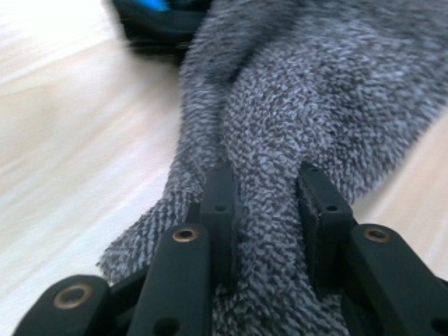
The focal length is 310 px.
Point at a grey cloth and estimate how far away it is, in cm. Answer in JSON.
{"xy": [321, 80], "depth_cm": 10.7}
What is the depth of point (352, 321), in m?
0.068
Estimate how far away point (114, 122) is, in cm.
13.6
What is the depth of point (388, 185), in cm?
14.4
